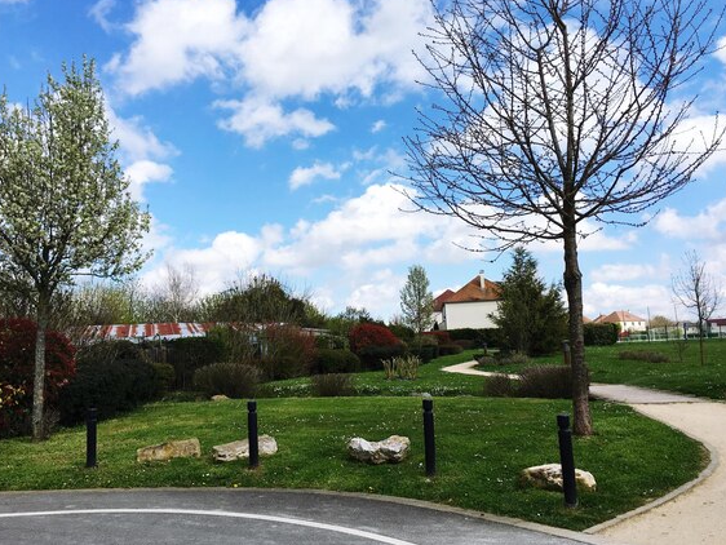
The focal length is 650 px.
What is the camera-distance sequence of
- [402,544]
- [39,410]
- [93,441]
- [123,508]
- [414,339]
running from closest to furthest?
[402,544] → [123,508] → [93,441] → [39,410] → [414,339]

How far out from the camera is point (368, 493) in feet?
25.8

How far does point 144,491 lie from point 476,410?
24.8ft

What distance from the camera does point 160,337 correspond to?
100 feet

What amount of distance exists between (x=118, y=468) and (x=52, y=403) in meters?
5.82

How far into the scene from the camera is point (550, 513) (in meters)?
6.66

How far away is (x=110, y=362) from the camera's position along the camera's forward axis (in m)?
18.2

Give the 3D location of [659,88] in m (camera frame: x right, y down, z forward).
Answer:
(4.50, -2.79, 9.75)

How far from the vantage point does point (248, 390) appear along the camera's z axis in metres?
21.5

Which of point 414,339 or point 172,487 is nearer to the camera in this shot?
point 172,487

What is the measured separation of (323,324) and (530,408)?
121ft

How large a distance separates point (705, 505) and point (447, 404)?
8.18 m

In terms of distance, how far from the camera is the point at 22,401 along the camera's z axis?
45.3 ft

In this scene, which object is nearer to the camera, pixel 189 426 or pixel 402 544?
pixel 402 544

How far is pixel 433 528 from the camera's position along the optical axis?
633 cm

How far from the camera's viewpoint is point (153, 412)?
16.7 meters

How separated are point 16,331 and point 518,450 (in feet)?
36.3

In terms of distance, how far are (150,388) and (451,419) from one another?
401 inches

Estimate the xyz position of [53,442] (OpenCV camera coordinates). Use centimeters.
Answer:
(-597, 328, 1256)

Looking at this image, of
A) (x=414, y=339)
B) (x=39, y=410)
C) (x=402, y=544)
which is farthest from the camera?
(x=414, y=339)

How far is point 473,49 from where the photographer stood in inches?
412

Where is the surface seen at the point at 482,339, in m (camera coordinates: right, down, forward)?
(9.54, 5.32, 51.45)

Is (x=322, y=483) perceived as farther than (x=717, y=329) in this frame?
No
